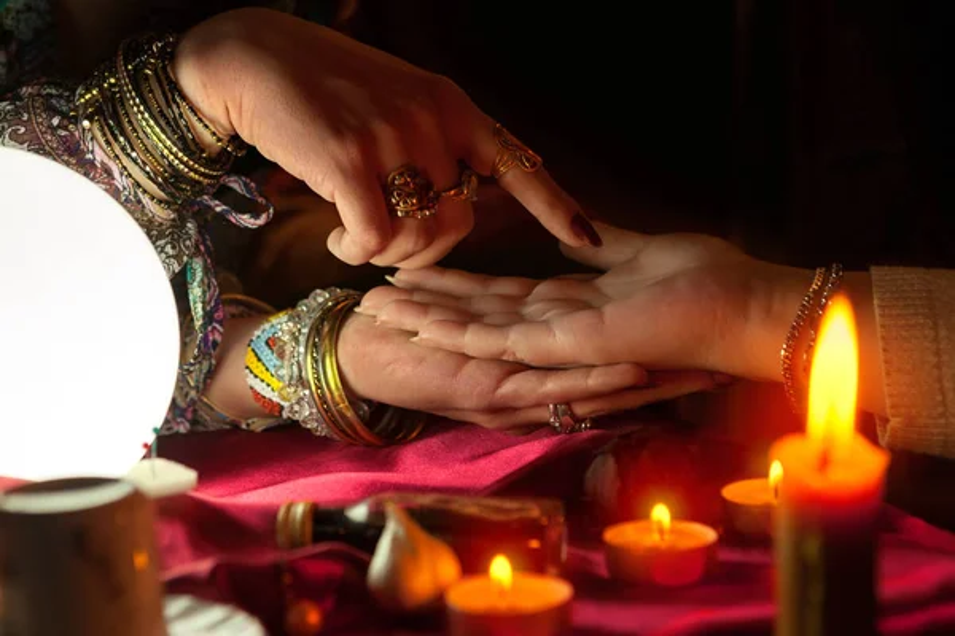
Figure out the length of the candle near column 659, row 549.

3.8cm

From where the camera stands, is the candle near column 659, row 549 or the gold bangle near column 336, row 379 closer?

the candle

